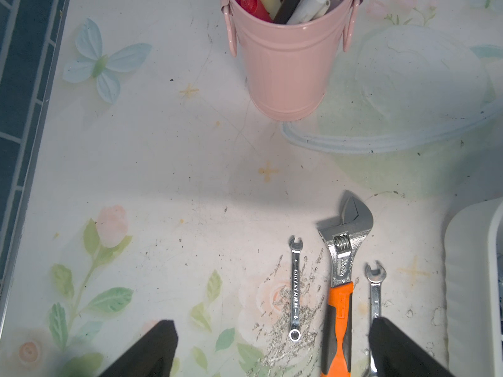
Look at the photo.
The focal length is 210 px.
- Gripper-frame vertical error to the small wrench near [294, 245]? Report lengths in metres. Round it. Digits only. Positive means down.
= 0.06
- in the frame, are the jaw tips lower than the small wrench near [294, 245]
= yes
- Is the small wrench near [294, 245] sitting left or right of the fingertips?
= right
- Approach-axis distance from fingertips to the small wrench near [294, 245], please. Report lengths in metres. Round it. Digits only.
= 0.12
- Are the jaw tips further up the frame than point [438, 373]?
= yes
